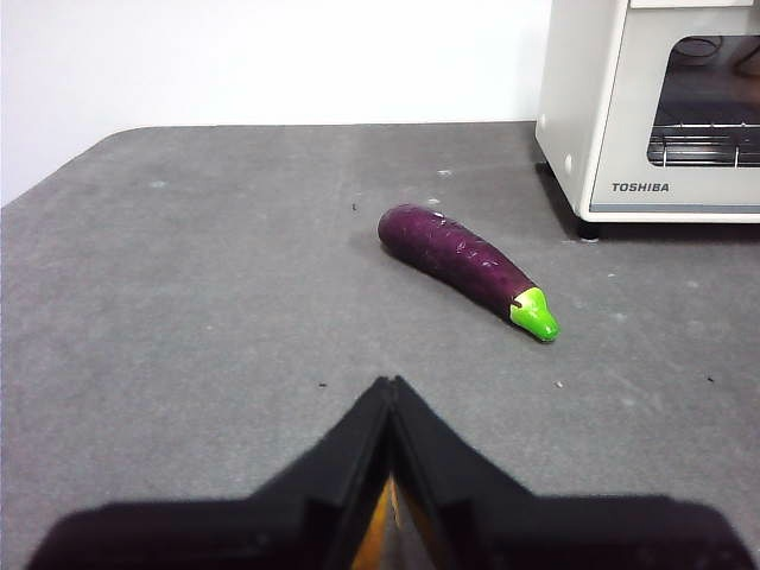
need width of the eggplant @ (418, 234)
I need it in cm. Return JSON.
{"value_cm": 3.8}
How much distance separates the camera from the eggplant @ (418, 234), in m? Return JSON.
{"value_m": 0.389}
